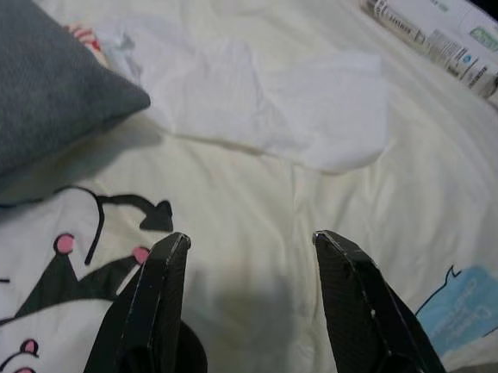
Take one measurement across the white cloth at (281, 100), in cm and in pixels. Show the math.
Real span: about 17.8 cm
Opposite edges: (123, 73), (385, 119)
Span in the image = sqrt((385 - 123)^2 + (119 - 73)^2) = 266 px
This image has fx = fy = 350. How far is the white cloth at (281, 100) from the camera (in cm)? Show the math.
Depth = focal length * real span / span in the image = 350 * 17.8 / 266 = 23.4 cm
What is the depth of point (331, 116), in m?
0.228
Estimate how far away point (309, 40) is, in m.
0.255
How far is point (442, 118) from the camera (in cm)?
23.4
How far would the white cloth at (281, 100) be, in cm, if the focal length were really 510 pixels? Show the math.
Depth = focal length * real span / span in the image = 510 * 17.8 / 266 = 34.1 cm
